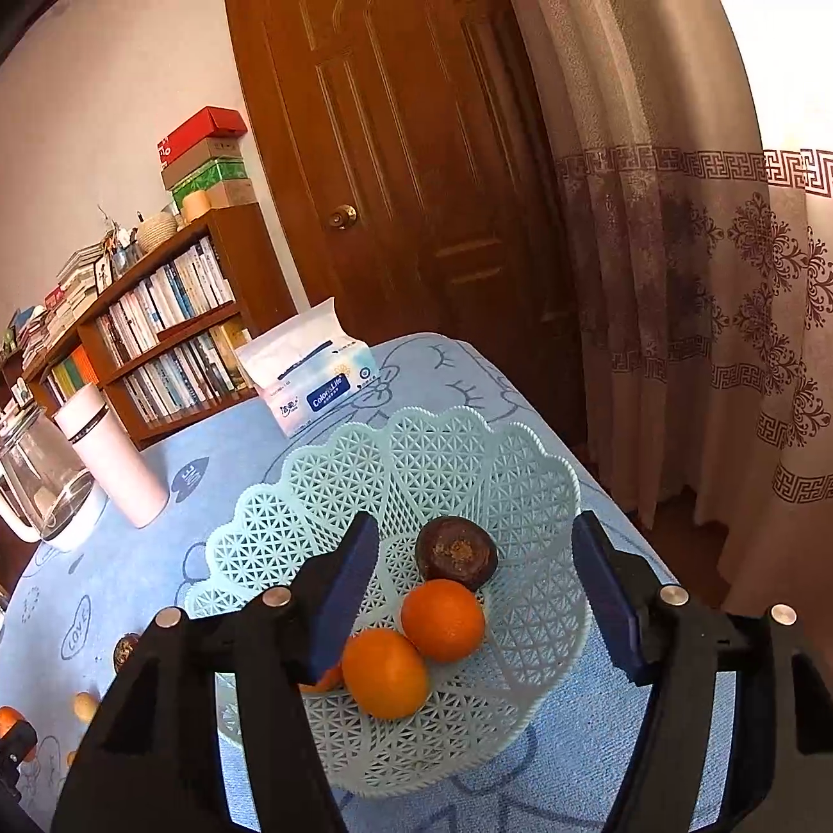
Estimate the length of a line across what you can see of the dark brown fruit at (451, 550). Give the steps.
Real size ≈ 4.3 cm
Endpoints: (416, 542), (498, 561)
Size in the image = √((498 - 416)² + (561 - 542)²) = 84 px
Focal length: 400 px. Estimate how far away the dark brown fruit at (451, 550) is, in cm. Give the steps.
Depth = focal length × real size / size in the image = 400 × 4.3 / 84 = 20.5 cm
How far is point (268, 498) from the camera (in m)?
0.230
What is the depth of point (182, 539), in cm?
27.9
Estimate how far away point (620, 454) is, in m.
0.885
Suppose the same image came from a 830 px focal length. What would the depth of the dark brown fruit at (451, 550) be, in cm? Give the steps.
Depth = focal length × real size / size in the image = 830 × 4.3 / 84 = 42.5 cm
